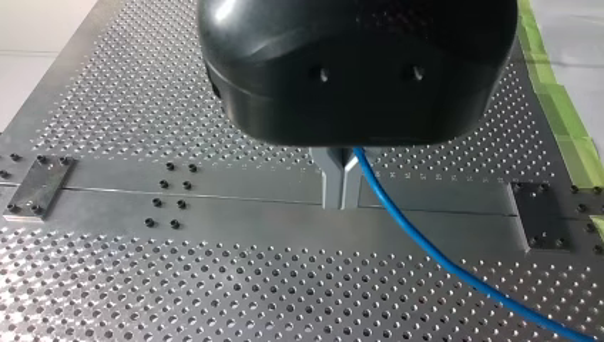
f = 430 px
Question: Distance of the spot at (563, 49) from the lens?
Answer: 767 millimeters

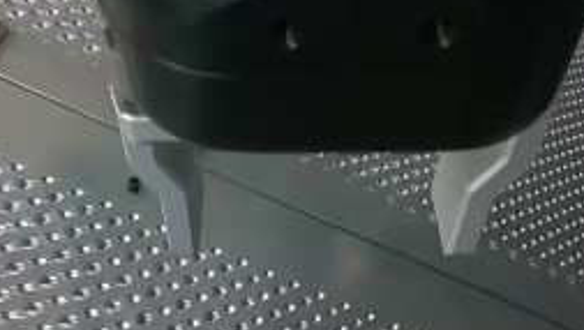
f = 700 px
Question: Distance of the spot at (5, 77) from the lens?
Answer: 492 millimeters

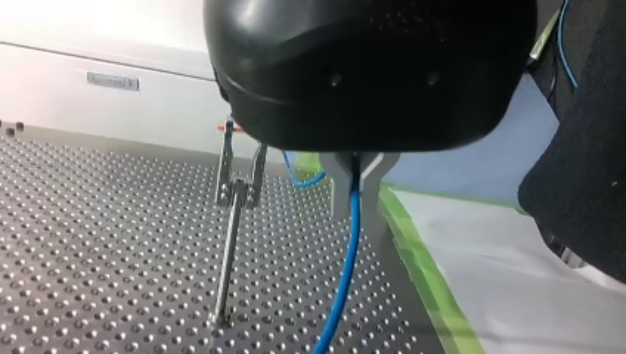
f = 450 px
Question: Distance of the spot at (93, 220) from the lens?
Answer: 470 millimeters

